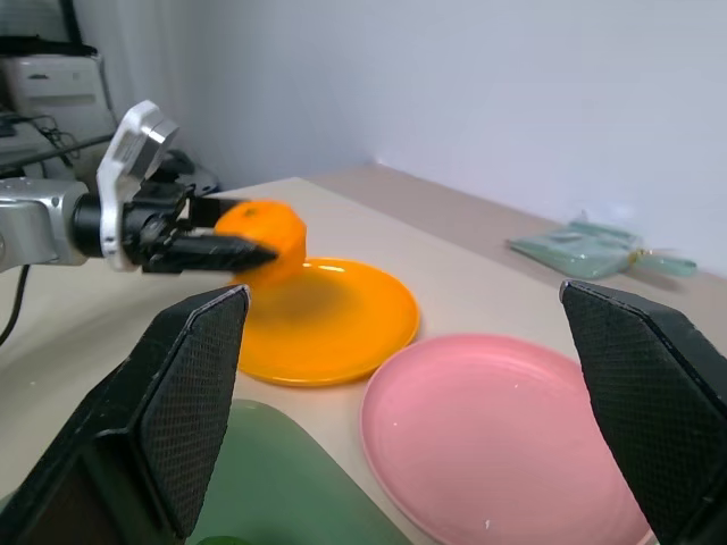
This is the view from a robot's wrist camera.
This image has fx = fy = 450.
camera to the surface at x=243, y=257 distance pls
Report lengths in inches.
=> Somewhere near 12.5 inches.
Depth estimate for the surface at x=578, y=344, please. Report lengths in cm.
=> It's roughly 9.3 centimetres from the lens.
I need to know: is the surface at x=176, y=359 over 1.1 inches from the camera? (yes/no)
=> yes
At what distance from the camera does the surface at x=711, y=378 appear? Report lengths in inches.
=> The depth is 2.4 inches.
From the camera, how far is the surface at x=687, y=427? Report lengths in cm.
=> The camera is 6.3 centimetres from the surface at x=687, y=427.
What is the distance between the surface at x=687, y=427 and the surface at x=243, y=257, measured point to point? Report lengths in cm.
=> Straight line: 28.8 centimetres.
